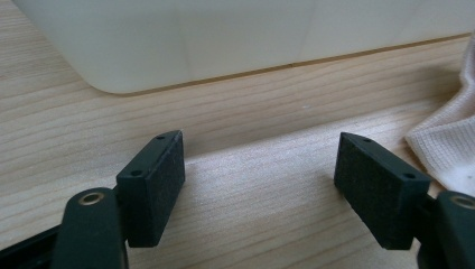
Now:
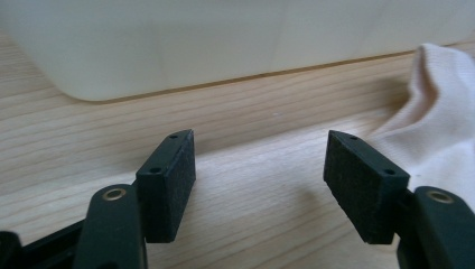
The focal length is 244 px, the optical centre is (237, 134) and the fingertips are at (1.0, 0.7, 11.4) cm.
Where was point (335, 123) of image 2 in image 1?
[371, 117]
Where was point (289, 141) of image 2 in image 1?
[319, 136]
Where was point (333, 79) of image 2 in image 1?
[368, 68]
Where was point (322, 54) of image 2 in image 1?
[356, 41]
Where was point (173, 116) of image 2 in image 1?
[197, 108]
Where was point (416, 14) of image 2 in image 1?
out of view
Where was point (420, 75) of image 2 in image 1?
[473, 63]
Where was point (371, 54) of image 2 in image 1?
[413, 40]
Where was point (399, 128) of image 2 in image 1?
[447, 123]
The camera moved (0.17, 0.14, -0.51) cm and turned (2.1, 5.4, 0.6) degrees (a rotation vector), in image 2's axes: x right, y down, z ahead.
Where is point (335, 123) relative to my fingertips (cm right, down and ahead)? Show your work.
Same point in image 1: (371, 117)
Lens distortion: small
Without the rotation = (371, 117) rotated by (-2.1, -5.4, -0.6) degrees = (342, 125)
Shift in x = 342 - 335 = 7 px, too small to triangulate
Depth ≈ 13.4 cm
Right of the camera = (x - centre x) · depth / focal length = (335 - 237) · 13.4 / 244 = 5.4 cm
Down from the camera = (y - centre y) · depth / focal length = (123 - 134) · 13.4 / 244 = -0.6 cm
From the fingertips = (right, down, depth) - fingertips = (5.4, -0.6, 13.4) - (1.0, 0.7, 11.4) = (4.4, -1.3, 2.0) cm
Between the fingers? no
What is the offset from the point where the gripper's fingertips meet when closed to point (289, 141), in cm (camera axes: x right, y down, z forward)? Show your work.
Same point in image 1: (319, 136)
Lens distortion: small
Without the rotation = (319, 136) rotated by (-2.1, -5.4, -0.6) degrees = (294, 144)
Shift in x = 294 - 289 = 5 px, too small to triangulate
Depth ≈ 12.5 cm
Right of the camera = (x - centre x) · depth / focal length = (289 - 237) · 12.5 / 244 = 2.7 cm
Down from the camera = (y - centre y) · depth / focal length = (141 - 134) · 12.5 / 244 = 0.4 cm
From the fingertips = (right, down, depth) - fingertips = (2.7, 0.4, 12.5) - (1.0, 0.7, 11.4) = (1.7, -0.3, 1.1) cm
Between the fingers? maybe
